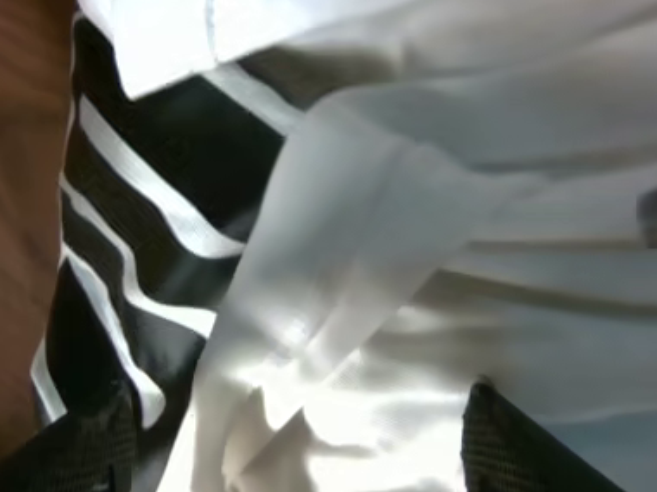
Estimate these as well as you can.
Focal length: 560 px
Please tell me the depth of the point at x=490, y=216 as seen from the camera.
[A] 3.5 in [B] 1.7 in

A

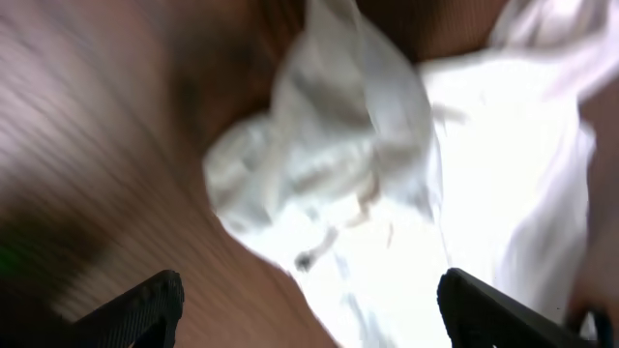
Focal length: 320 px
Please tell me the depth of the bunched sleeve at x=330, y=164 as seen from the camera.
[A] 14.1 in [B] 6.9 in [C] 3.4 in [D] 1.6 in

B

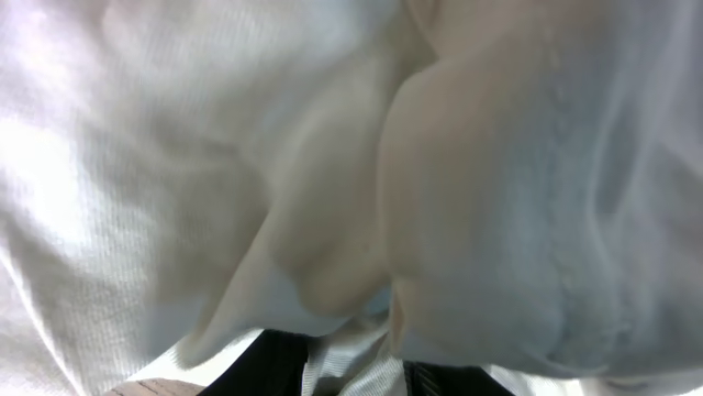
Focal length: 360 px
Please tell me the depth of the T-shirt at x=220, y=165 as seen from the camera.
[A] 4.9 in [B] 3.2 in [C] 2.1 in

B

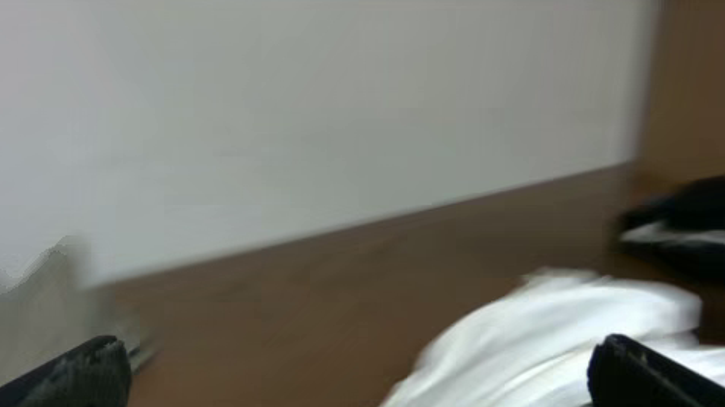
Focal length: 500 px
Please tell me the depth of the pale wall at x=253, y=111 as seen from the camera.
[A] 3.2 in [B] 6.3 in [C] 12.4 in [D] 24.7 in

D

